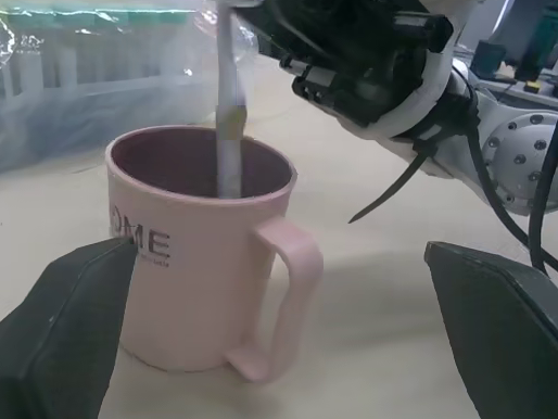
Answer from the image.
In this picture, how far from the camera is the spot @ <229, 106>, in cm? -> 17.1 centimeters
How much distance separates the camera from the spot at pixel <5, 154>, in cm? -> 30.9 centimeters
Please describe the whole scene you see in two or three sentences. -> A pink mug with dark lettering stands on a pale tabletop between my two dark gripper fingers, and a slim whitish object is sticking into it from above. A white and black robot arm reaches in from the upper right, with black cables running along it. Behind the mug on the left is something wrapped in clear plastic.
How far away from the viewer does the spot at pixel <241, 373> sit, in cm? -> 18.9 centimeters
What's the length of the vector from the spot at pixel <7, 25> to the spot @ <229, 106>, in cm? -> 22.2 centimeters
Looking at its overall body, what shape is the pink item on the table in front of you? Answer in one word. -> Cylindrical
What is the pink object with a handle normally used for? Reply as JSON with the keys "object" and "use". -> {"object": "mug", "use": "holding drinks such as coffee or tea"}
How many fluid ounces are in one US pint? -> 16 fluid ounces
